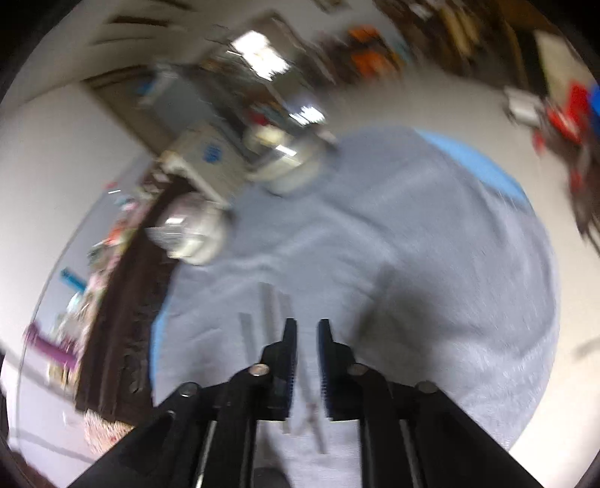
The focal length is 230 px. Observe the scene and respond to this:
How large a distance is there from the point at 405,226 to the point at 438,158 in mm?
168

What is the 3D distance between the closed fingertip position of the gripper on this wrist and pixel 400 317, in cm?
16.3

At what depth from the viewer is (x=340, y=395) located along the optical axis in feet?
0.234

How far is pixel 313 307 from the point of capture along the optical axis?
0.322 metres

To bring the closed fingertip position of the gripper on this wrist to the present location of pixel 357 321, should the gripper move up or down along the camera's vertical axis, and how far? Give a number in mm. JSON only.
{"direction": "down", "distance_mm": 33}

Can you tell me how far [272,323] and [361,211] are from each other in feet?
0.755

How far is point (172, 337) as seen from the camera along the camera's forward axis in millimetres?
483

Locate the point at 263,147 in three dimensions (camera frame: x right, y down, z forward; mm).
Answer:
(-92, -264, 466)

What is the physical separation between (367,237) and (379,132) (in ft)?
1.076

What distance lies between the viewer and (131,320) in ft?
1.605

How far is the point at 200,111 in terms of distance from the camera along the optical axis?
209.6 cm

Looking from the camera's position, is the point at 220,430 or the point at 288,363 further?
the point at 288,363

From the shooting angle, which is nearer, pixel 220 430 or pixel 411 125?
pixel 220 430

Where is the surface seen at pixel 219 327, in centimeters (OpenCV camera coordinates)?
(-16.0, 12.0, 40.6)

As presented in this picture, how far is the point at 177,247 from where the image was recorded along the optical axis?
0.490 m

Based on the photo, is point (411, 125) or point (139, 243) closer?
point (139, 243)

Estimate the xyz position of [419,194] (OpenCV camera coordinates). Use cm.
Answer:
(18.2, -11.1, 31.9)

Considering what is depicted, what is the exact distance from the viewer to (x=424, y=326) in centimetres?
22.5

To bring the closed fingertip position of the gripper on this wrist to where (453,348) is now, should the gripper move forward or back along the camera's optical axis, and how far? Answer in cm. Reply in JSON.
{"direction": "forward", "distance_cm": 6.3}

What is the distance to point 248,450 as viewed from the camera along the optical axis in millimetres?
48

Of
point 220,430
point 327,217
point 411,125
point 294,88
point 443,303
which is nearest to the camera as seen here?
point 220,430

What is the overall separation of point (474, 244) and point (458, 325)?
10.7cm

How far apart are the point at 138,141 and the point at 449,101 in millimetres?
3094

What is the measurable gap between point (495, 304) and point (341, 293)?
0.202 meters

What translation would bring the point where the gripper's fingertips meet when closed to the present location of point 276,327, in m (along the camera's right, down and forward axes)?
(-0.042, 0.058, 0.208)

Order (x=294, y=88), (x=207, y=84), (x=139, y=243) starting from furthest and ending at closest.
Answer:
(x=294, y=88), (x=207, y=84), (x=139, y=243)

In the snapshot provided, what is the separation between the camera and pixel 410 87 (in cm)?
179.7
